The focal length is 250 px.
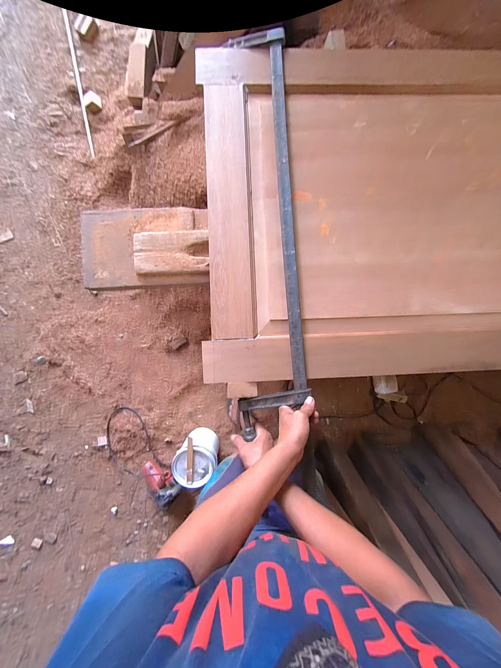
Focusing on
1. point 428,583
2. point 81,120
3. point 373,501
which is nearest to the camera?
point 428,583

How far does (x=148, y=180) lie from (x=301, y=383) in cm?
97.9

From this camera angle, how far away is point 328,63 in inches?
24.40

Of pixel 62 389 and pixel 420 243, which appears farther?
pixel 62 389

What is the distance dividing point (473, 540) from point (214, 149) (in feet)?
5.132

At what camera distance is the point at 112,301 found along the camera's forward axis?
4.189 ft

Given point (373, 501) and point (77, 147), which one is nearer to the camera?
point (373, 501)

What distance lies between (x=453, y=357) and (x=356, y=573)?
49.5 centimetres

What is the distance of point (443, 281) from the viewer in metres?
0.607

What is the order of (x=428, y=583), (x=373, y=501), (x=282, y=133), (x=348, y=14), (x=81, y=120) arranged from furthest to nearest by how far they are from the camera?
(x=81, y=120), (x=373, y=501), (x=428, y=583), (x=348, y=14), (x=282, y=133)

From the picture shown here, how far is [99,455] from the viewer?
1.278 metres

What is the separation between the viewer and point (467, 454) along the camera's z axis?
1.279m

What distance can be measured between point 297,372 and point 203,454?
751mm

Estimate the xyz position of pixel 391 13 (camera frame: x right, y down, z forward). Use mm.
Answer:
(400, -910, 711)

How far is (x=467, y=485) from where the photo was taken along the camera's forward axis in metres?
1.161

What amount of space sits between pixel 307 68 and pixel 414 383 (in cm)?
146.3

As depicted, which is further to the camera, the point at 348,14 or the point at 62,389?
the point at 62,389

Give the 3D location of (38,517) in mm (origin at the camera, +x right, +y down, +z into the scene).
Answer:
(-1084, 941, 1281)

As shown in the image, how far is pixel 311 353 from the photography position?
583 mm

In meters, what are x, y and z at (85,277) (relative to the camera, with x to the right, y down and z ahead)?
(-0.421, -0.143, 0.638)

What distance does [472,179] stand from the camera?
62.7cm

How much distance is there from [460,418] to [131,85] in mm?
2328

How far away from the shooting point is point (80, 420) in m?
1.290
